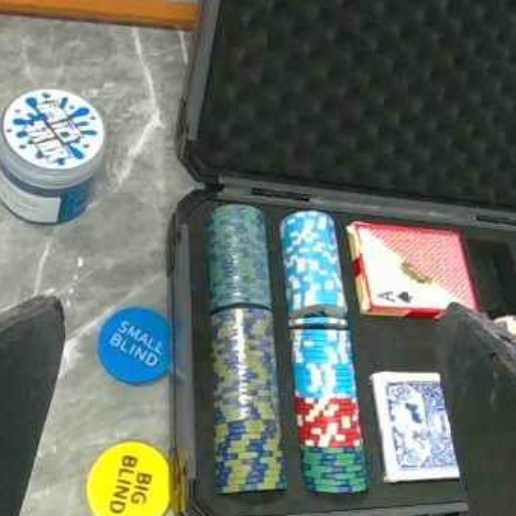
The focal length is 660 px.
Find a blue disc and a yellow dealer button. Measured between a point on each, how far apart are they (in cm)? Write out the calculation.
Blue disc: at (134, 346), depth ≈ 42.3 cm
Yellow dealer button: at (129, 486), depth ≈ 38.5 cm
Difference in the image plane ≈ 7.6 cm
Depth difference = 42.3 - 38.5 = 3.8 cm
Distance = √(difference in the image plane² + depth difference²) = √(7.6² + 3.8²) = 8.5 cm
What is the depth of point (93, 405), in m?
0.402
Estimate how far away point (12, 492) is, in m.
0.121
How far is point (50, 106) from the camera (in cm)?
40.4
